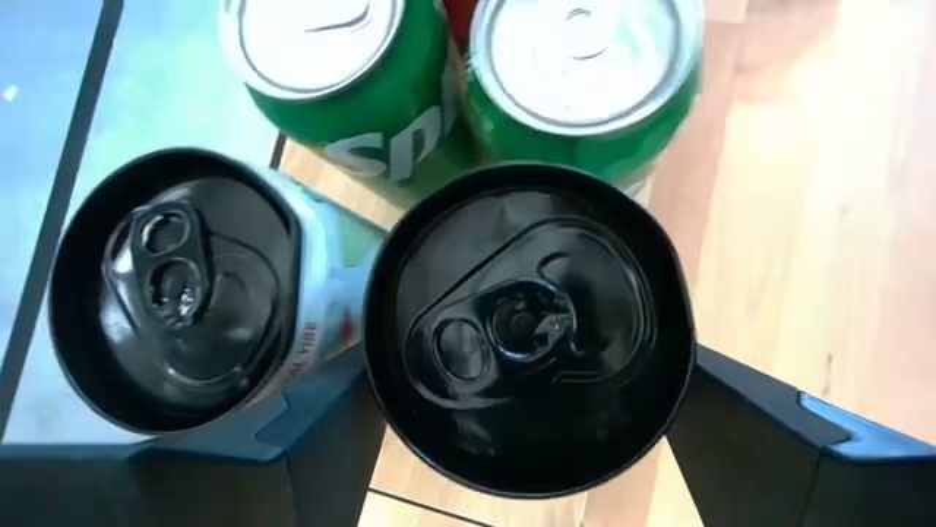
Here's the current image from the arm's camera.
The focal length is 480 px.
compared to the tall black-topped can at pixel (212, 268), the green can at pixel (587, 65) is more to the right in this shot.
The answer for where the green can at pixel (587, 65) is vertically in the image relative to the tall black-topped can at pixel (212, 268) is up.
